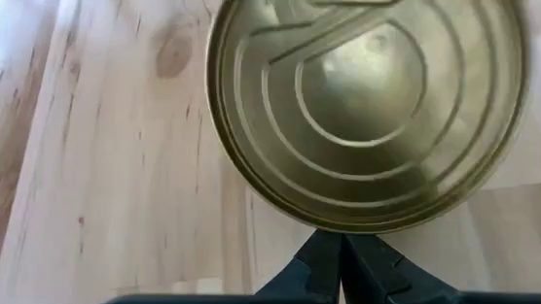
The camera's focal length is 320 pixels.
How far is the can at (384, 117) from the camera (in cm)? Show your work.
Physical size: about 8.0 cm
Edge pixels: (212, 117), (520, 117)
Size in pixels = 520 - 212 = 308 px
Depth = focal length * physical size / size in pixels = 320 * 8.0 / 308 = 8.3 cm
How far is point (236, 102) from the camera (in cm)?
8.8
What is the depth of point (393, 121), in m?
0.087
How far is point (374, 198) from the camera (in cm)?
8.7
